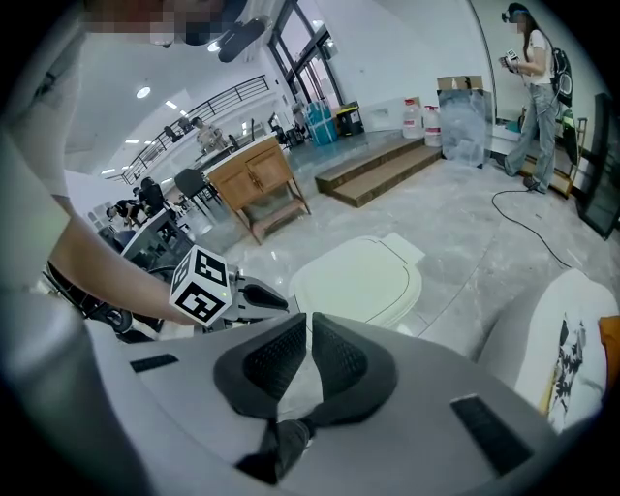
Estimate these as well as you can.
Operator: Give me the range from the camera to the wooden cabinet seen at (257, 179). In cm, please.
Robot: Maybe 103.0 centimeters.
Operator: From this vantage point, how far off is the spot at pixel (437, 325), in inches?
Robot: I'd say 16.8 inches.
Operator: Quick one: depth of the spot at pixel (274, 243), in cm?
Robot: The depth is 127.9 centimeters.
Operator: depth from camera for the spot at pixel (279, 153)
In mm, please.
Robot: Estimated at 994 millimeters.
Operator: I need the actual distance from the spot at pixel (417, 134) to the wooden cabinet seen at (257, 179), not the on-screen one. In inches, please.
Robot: roughly 82.9 inches
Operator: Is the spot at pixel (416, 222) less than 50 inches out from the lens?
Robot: Yes
